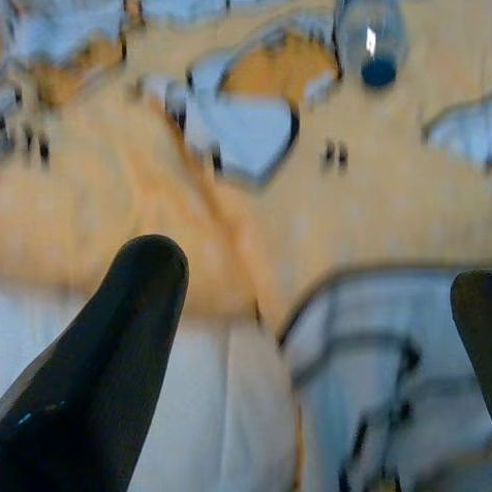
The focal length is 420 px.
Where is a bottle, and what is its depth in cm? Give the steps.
Location: (371, 36)
Opposite edges: (336, 42), (406, 42)
Span in the image = 406 − 336 = 70 px
Real span ≈ 6.8 cm
Depth = focal length × real span / span in the image = 420 × 6.8 / 70 = 40.8 cm
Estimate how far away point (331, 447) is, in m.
0.23
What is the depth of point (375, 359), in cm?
24.2
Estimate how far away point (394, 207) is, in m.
0.28
